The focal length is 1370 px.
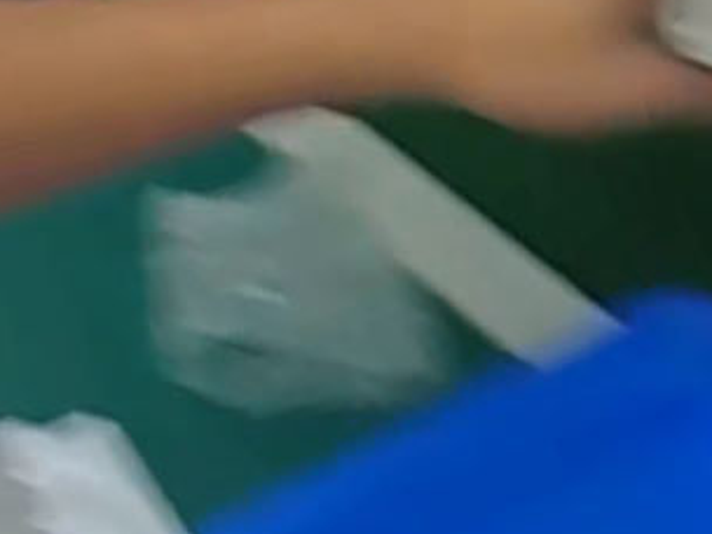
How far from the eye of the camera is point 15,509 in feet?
1.543

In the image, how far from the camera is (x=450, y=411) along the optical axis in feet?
1.510

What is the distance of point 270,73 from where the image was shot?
0.380 m

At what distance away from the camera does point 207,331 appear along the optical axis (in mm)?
498

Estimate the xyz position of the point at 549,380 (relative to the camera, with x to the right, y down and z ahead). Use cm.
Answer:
(6.4, 3.8, 46.5)

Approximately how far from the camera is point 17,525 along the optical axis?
465 mm

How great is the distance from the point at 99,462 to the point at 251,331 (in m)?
0.071

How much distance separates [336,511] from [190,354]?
0.342 feet

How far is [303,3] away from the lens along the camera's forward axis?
36.8 centimetres

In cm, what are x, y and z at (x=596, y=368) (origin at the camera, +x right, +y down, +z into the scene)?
(8.1, 3.4, 46.9)

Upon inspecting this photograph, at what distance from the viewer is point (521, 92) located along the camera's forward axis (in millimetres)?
387

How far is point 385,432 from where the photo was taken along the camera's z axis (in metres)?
0.460

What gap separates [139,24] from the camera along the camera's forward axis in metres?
0.359

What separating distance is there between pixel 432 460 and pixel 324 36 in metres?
0.149

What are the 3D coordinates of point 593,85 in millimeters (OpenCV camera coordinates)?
(67, -51, 386)

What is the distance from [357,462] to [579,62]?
15.0cm

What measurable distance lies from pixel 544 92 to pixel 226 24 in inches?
3.65
